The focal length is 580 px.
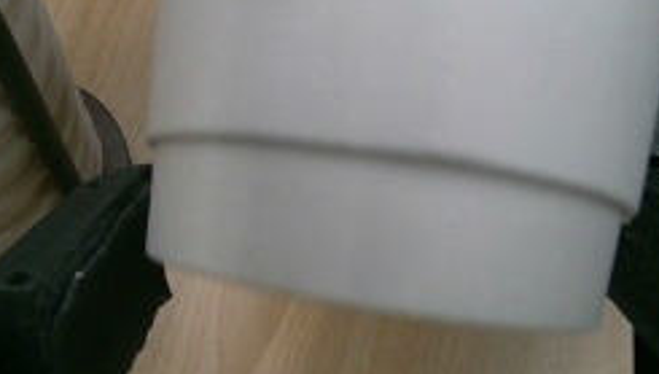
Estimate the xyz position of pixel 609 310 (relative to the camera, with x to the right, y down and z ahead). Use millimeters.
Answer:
(99, 44, 209)

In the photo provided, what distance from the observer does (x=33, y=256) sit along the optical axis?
0.230 ft

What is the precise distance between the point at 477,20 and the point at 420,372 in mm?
154

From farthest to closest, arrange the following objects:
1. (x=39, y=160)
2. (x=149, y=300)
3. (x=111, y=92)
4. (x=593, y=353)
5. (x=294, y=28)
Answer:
(x=111, y=92) → (x=593, y=353) → (x=39, y=160) → (x=149, y=300) → (x=294, y=28)

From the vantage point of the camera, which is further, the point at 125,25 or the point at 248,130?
the point at 125,25

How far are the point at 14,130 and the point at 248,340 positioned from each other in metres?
0.10

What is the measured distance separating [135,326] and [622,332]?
18.0 centimetres

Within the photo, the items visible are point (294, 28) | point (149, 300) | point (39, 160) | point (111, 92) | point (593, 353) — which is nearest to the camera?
point (294, 28)

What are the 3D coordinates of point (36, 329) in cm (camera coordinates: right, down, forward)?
(-3.2, 1.5, 6.3)

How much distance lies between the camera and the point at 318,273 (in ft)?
0.20

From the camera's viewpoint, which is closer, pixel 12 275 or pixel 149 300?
pixel 12 275

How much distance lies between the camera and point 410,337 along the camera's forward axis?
7.70 inches

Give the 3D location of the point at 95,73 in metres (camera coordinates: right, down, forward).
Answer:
(-0.096, -0.047, 0.236)

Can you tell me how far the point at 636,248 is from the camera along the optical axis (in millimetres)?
86

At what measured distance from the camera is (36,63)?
0.14 metres

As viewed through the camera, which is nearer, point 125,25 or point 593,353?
point 593,353

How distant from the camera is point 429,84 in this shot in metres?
0.06

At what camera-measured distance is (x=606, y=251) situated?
69mm

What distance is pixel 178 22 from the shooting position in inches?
2.70

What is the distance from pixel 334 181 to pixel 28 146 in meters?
0.12

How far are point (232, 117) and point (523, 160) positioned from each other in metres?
0.03

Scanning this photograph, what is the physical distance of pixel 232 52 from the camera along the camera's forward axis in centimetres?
6.3
